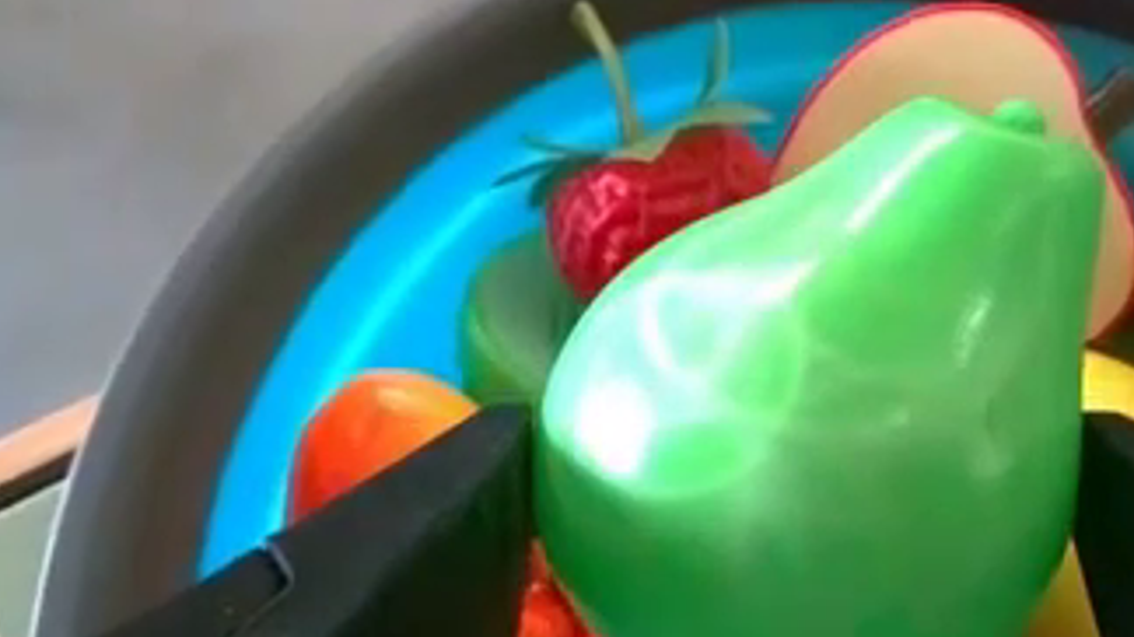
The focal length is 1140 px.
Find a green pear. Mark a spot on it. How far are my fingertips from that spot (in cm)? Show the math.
Where the fingertips would meet: pixel (798, 478), depth ≈ 11.0 cm
Green pear: pixel (806, 411), depth ≈ 8.7 cm
Ahead = object depth − fingertip depth = 8.7 − 11.0 = -2.3 cm
Right of the fingertips ≈ -0.1 cm
Down from the fingertips ≈ -0.9 cm
Distance = √(ahead² + right² + down²) = √((-2.3)² + (-0.1)² + (-0.9)²) = 2.5 cm
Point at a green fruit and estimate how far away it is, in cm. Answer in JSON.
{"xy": [519, 316], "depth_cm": 15.5}
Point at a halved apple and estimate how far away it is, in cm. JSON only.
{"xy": [971, 54], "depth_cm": 16.1}
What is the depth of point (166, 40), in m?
1.502
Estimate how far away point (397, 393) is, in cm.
13.7
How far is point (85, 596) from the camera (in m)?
0.116
